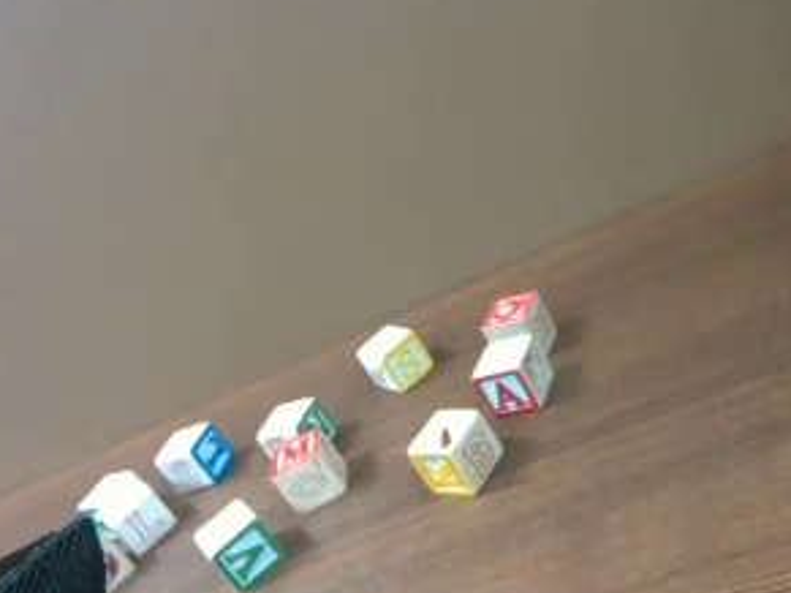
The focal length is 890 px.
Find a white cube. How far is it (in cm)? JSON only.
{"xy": [123, 510], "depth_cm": 52.4}
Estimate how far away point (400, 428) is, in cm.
51.4
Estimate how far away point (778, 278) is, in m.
0.47
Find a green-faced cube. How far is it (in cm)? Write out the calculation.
Position in the image: (240, 545)
Edges: (212, 516), (271, 576)
Apparent span = √((271 - 212)² + (576 - 516)²) = 84 px
Real span ≈ 4.4 cm
Depth = focal length × real span / apparent span = 890 × 4.4 / 84 = 46.6 cm
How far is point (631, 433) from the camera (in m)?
0.41
